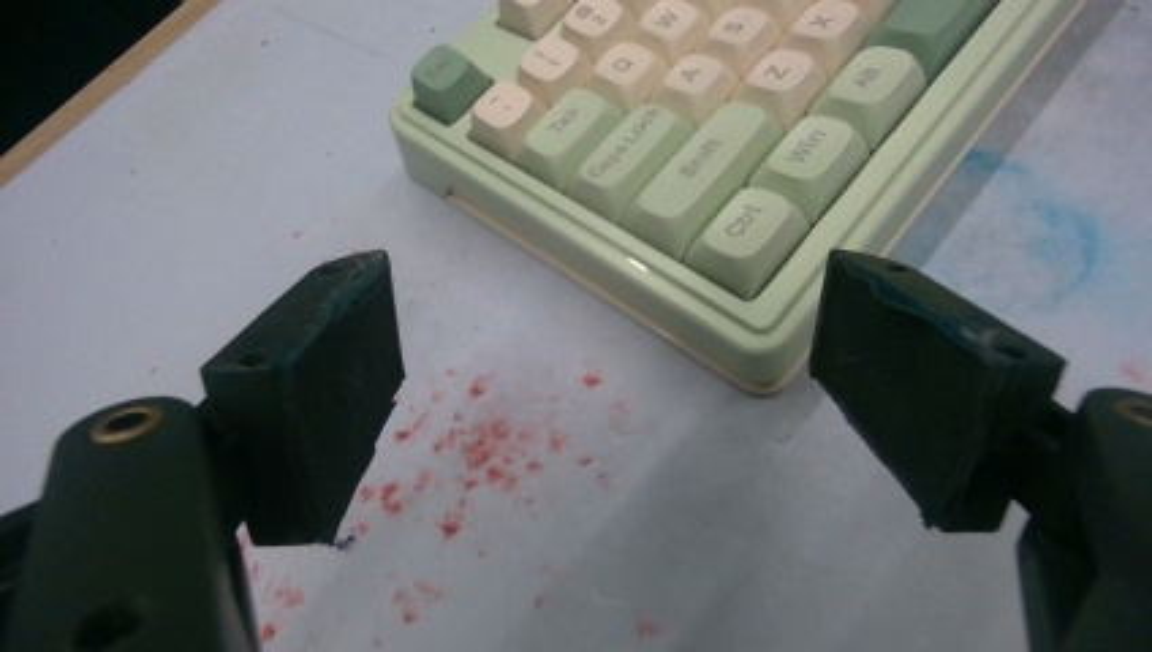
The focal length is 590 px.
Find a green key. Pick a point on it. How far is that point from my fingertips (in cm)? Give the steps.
Where the fingertips would meet: at (602, 301), depth ~ 10.8 cm
Green key: at (449, 82), depth ~ 16.7 cm
Ahead = object depth - fingertip depth = 16.7 - 10.8 = 5.9 cm
Right of the fingertips ~ -4.1 cm
Down from the fingertips ~ -6.5 cm
Straight-line distance = sqrt(ahead**2 + right**2 + down**2) = sqrt(5.9**2 + (-4.1)**2 + (-6.5)**2) = 9.7 cm
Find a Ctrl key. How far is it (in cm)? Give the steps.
Position in the image: (753, 234)
Edges: (714, 282), (783, 199)
Size in the image = sqrt((783 - 714)**2 + (282 - 199)**2) = 108 px
True size ~ 2.3 cm
Distance from the camera = focal length * true size / size in the image = 590 * 2.3 / 108 = 12.6 cm
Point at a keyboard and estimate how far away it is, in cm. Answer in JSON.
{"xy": [686, 142], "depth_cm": 14.5}
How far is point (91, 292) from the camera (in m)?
0.239
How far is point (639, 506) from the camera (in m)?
0.133
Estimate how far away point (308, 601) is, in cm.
14.6
